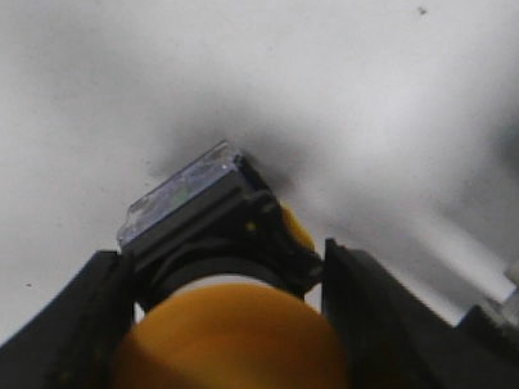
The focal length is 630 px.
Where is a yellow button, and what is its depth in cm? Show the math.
Pixel: (229, 385)
Edges: (112, 384), (347, 384)
Span in pixels = 347 - 112 = 235 px
True span ~ 3.7 cm
Distance from the camera = focal length * true span / span in pixels = 630 * 3.7 / 235 = 9.9 cm
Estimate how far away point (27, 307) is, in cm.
18.1
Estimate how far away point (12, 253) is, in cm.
17.5
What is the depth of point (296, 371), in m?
0.10
